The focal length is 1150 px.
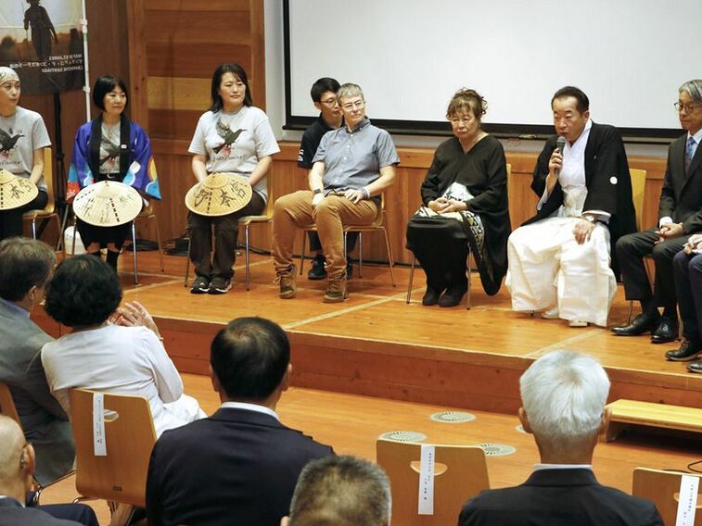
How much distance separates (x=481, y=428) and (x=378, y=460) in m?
2.15

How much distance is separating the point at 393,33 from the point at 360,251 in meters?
1.56

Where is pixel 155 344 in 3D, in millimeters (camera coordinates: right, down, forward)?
(-611, 253, 3613)

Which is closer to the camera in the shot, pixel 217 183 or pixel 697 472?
pixel 697 472

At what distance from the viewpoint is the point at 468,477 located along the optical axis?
292 cm

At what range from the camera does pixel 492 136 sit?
6.48 m

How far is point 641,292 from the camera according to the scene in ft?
18.3

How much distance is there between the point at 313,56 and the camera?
7.92 metres

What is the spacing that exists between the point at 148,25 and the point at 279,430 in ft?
20.8

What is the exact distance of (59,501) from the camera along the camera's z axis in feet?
13.8

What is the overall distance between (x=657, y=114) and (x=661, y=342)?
1.86 m

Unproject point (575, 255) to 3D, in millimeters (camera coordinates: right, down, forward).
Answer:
(1127, -40, 5758)

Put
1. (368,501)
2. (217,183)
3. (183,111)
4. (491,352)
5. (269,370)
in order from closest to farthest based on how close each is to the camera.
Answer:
(368,501), (269,370), (491,352), (217,183), (183,111)

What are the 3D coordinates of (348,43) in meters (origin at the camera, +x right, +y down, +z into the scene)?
(-0.02, -1.48, 7.78)

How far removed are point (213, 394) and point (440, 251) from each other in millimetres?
1458

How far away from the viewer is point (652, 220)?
6687 mm

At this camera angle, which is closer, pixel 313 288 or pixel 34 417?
pixel 34 417

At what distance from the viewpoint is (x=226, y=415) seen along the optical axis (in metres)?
2.63

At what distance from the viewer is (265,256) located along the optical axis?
8089 millimetres

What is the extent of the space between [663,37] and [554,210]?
54.6 inches

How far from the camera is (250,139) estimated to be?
6.96 meters

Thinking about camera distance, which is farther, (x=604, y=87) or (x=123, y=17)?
(x=123, y=17)

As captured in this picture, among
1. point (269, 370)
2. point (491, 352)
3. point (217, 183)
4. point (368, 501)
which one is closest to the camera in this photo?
point (368, 501)
